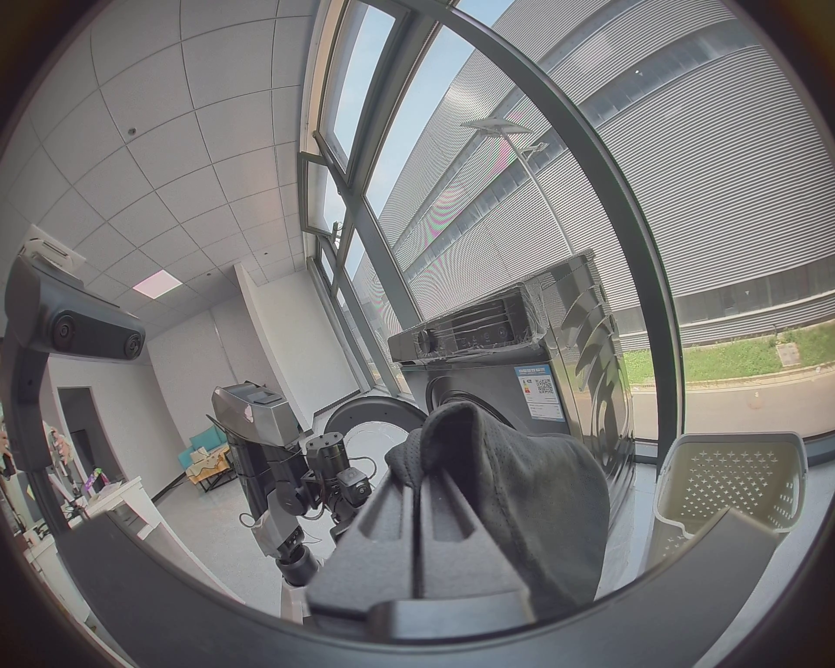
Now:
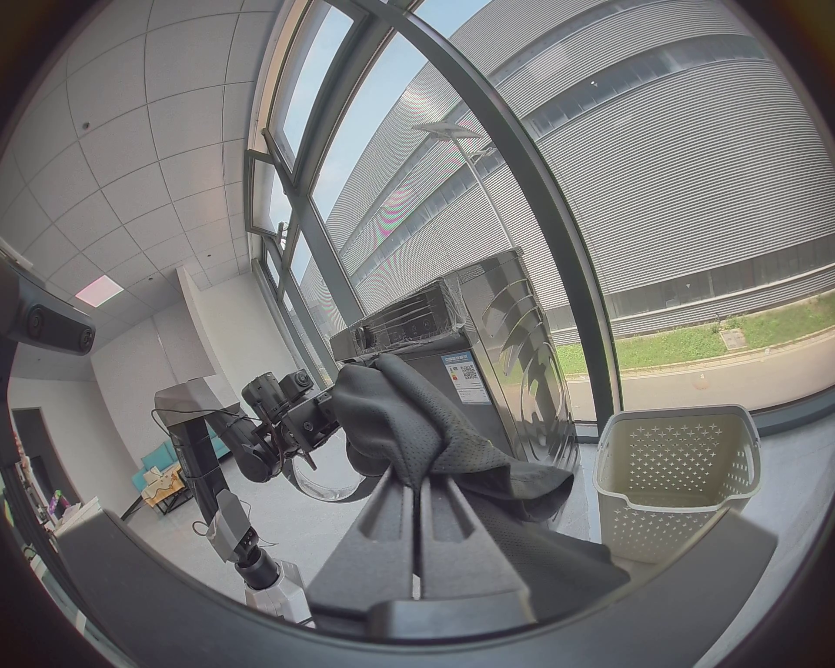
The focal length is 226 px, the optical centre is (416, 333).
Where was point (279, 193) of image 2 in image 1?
[333, 194]
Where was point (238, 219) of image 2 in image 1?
[294, 219]
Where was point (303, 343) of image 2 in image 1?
[354, 338]
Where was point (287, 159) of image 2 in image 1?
[340, 160]
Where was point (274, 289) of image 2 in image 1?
[328, 286]
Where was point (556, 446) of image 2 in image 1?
[617, 466]
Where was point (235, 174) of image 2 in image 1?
[289, 176]
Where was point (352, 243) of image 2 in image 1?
[403, 242]
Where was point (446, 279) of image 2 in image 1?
[527, 285]
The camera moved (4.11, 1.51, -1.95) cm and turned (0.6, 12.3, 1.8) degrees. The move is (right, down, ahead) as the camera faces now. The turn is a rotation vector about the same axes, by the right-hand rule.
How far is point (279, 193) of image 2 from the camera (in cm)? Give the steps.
In image 1: (333, 194)
Lens distortion: too large to triangulate
Estimated depth ≈ 205.5 cm
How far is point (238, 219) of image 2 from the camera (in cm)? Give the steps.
In image 1: (294, 219)
Lens distortion: too large to triangulate
Estimated depth ≈ 250.1 cm
